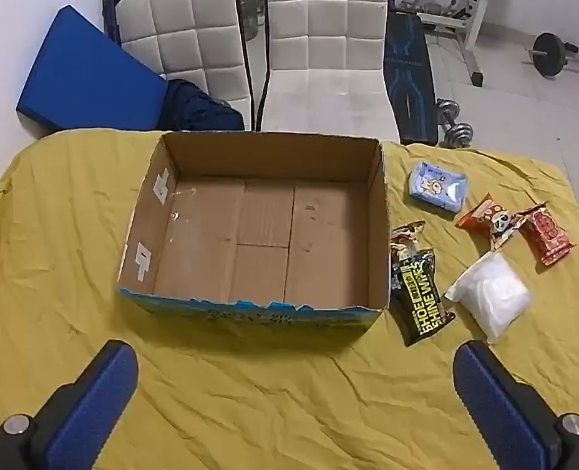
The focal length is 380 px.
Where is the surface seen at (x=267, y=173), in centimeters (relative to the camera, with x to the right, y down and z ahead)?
(-3.4, -9.7, 60.0)

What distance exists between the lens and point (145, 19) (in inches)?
40.79

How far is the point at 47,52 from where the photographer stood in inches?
29.09

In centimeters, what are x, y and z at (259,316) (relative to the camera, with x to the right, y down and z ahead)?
(-3.6, 10.0, 46.4)

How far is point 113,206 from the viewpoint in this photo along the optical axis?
2.103 ft

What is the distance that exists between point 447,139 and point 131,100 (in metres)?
1.330

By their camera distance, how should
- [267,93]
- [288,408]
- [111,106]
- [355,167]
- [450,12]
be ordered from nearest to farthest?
[288,408] → [355,167] → [111,106] → [267,93] → [450,12]

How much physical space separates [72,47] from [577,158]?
91.06 inches

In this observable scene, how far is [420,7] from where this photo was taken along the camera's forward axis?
2002mm

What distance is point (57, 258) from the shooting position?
1.939ft

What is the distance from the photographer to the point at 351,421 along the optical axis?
44.9 cm

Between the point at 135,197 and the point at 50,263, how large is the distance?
199 millimetres

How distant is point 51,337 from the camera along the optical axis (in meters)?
0.521

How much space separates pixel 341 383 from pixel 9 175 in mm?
763

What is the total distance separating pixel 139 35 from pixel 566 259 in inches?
51.78

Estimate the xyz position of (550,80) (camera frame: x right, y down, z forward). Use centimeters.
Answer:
(172.4, -101.5, 195.9)

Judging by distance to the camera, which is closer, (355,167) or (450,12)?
(355,167)

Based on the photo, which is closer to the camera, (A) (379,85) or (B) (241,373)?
(B) (241,373)

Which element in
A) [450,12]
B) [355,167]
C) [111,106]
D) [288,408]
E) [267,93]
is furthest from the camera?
[450,12]

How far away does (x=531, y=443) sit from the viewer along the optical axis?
71mm

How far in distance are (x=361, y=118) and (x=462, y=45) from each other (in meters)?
1.496

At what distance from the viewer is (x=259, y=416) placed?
460 millimetres
